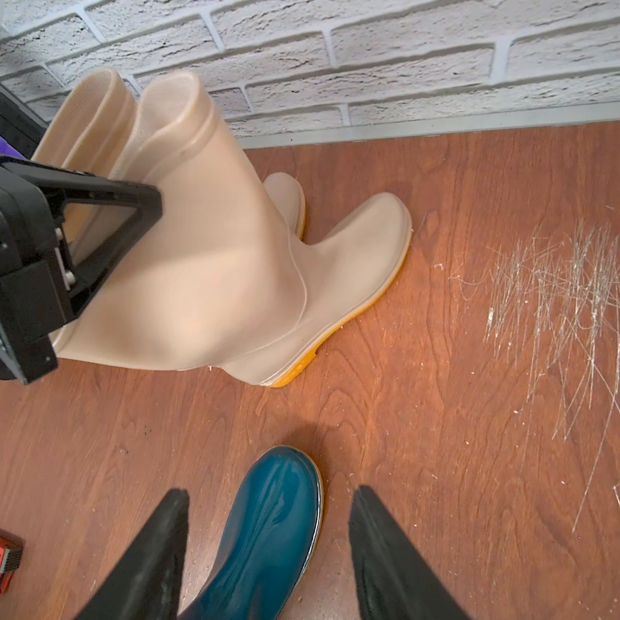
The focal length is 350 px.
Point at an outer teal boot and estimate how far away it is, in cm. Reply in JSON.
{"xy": [272, 526], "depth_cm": 31.8}
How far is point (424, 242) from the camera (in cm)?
37.8
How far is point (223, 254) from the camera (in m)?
0.228
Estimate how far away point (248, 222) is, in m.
0.229
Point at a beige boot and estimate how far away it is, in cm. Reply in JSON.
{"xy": [220, 293], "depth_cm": 23.9}
